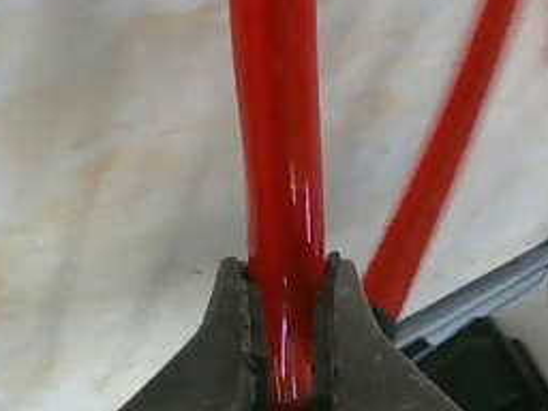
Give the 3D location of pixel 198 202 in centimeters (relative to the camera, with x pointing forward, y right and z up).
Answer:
(29.7, -2.7, 0.1)

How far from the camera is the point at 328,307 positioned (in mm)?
119

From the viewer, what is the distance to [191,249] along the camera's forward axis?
31.6 centimetres

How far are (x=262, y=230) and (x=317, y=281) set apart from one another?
0.013m

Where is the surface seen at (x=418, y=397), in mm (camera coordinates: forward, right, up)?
(88, 15, -20)

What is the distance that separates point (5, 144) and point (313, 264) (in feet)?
0.394

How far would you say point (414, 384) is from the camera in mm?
91

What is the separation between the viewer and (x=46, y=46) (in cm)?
20.3

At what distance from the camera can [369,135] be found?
355mm

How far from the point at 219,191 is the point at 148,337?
0.249 feet

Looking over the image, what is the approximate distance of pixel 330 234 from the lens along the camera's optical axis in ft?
1.294

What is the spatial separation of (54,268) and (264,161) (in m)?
0.165

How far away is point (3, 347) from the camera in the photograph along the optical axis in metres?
0.276

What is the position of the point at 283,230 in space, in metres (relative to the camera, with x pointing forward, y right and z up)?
(0.121, 0.001, -0.003)

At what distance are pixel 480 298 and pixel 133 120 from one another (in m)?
0.506

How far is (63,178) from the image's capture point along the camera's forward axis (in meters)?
0.240

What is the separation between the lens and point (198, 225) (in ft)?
1.014
